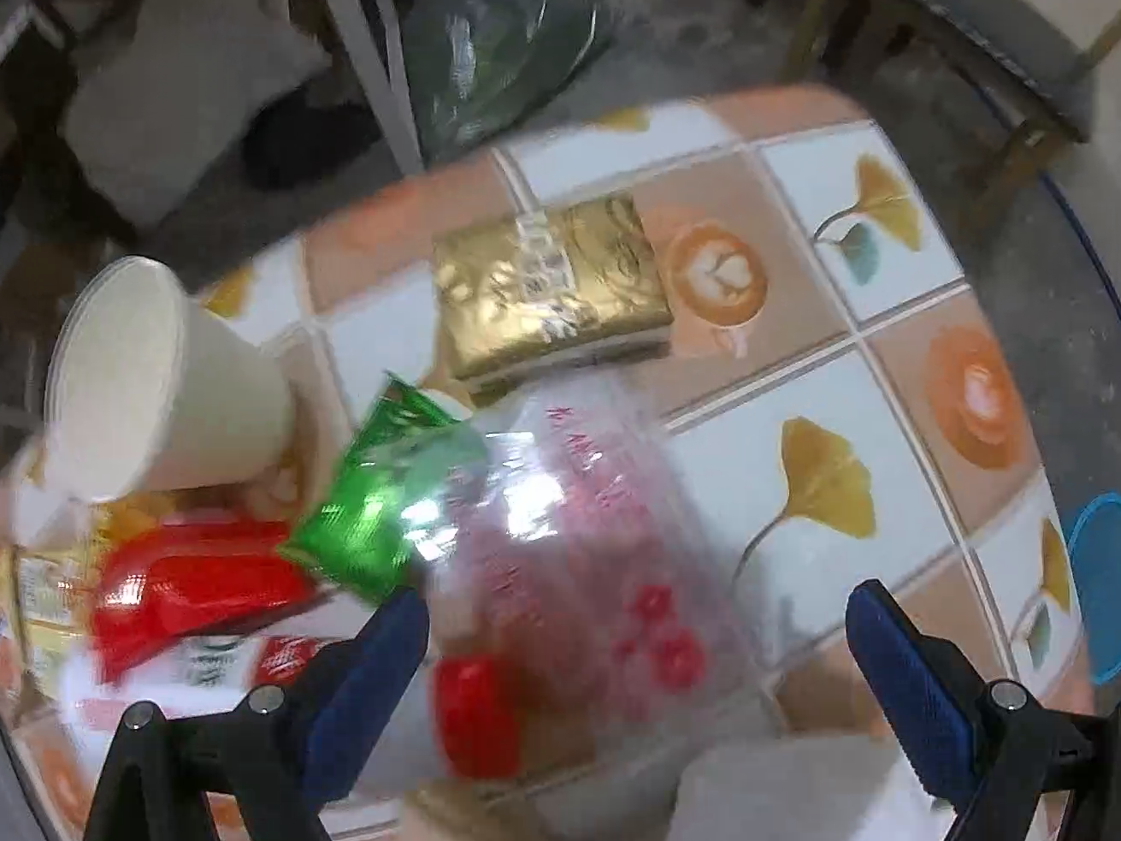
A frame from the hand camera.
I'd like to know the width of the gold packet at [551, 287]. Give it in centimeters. ~7.3 cm
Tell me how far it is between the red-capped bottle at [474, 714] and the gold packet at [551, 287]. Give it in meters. ~0.133 m
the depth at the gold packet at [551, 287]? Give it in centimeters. ~16.4 cm
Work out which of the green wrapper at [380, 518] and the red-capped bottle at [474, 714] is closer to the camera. the red-capped bottle
